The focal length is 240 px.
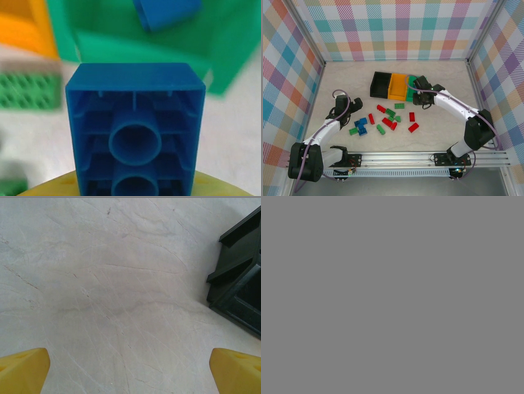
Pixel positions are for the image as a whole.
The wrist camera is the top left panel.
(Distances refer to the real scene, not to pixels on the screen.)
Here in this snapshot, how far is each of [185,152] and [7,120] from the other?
0.661 ft

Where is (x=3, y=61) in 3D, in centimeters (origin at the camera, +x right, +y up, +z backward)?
(-11.6, 3.3, -21.8)

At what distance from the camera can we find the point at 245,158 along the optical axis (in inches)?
7.75

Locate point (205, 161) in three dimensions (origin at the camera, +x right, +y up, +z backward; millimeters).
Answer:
(62, -52, -201)

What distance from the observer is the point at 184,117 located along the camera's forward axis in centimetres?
6.6

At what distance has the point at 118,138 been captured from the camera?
0.066m

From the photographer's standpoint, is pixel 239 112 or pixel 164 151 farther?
pixel 239 112

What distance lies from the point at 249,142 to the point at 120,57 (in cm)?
12.5

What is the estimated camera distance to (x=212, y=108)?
0.648 ft

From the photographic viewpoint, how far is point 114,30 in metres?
0.198

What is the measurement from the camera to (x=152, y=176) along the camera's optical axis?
0.064 metres

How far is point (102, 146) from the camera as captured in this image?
7.1 centimetres

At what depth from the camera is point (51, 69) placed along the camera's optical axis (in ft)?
0.698

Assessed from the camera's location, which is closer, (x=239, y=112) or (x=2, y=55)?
(x=239, y=112)

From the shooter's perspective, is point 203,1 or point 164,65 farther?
point 203,1

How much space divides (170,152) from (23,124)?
183 millimetres
